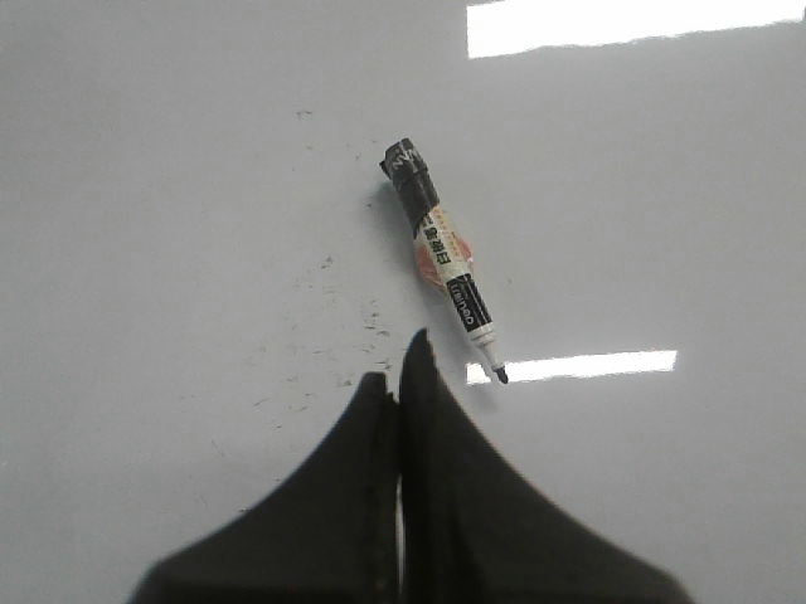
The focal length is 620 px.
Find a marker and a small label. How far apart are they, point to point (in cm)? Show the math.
Marker: pixel (443, 252), depth ≈ 31.8 cm
Small label: pixel (471, 308), depth ≈ 31.3 cm
Gap across the image ≈ 3.2 cm
Depth gap = 31.8 - 31.3 = 0.5 cm
Straight-line distance = √(gap across the image² + depth gap²) = √(3.2² + 0.5²) = 3.2 cm
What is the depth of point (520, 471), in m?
0.320
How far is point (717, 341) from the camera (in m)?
0.331
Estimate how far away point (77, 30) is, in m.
0.379
